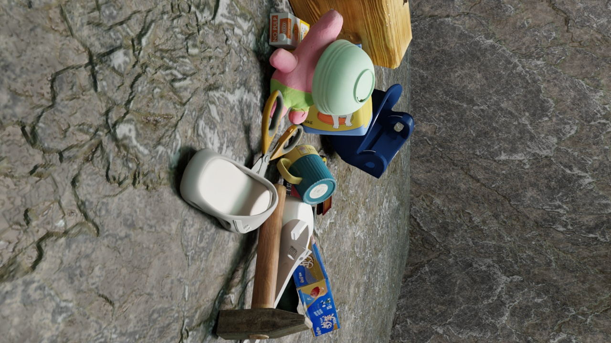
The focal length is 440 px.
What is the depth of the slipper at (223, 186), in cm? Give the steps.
Opposite edges: (187, 164), (267, 218)
Real size across the line of sight ~ 15.7 cm
Size in pixels = sqrt((267 - 187)**2 + (218 - 164)**2) = 97 px
Distance from the camera = focal length * real size / size in pixels = 440 * 15.7 / 97 = 71.2 cm
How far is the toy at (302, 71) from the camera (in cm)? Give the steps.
Opposite edges: (334, 10), (290, 121)
Real size across the line of sight ~ 23.7 cm
Size in pixels = sqrt((334 - 290)**2 + (121 - 10)**2) = 119 px
Distance from the camera = focal length * real size / size in pixels = 440 * 23.7 / 119 = 87.6 cm
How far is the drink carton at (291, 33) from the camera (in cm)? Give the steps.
Opposite edges: (269, 27), (310, 27)
Real size across the line of sight ~ 8.2 cm
Size in pixels = 310 - 269 = 41 px
Distance from the camera = focal length * real size / size in pixels = 440 * 8.2 / 41 = 88.0 cm
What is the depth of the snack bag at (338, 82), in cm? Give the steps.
Opposite edges: (338, 39), (339, 135)
Real size across the line of sight ~ 21.9 cm
Size in pixels = sqrt((339 - 338)**2 + (135 - 39)**2) = 96 px
Distance from the camera = focal length * real size / size in pixels = 440 * 21.9 / 96 = 100.4 cm
